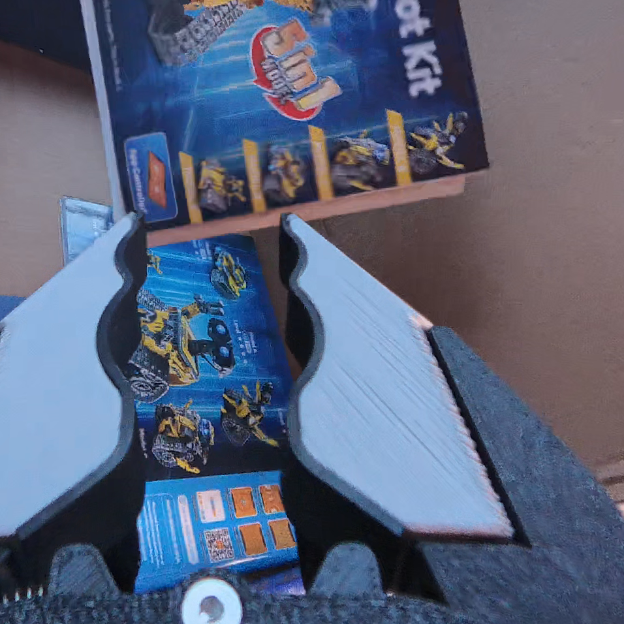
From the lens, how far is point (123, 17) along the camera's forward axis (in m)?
0.170

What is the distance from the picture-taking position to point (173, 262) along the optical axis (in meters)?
0.282

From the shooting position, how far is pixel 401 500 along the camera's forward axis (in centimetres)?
7.1

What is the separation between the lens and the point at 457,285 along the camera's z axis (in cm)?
26.1

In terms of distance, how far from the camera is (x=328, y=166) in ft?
0.585

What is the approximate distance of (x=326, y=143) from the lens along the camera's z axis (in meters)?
0.178

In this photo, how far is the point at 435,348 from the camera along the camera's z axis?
96mm

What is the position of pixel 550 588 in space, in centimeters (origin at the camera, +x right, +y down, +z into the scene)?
(2.5, 2.9, 6.6)

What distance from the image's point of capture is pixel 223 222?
177mm

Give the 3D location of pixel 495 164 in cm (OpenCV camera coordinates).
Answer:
(8.1, -7.2, 26.0)

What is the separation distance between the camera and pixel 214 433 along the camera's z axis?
0.814 ft
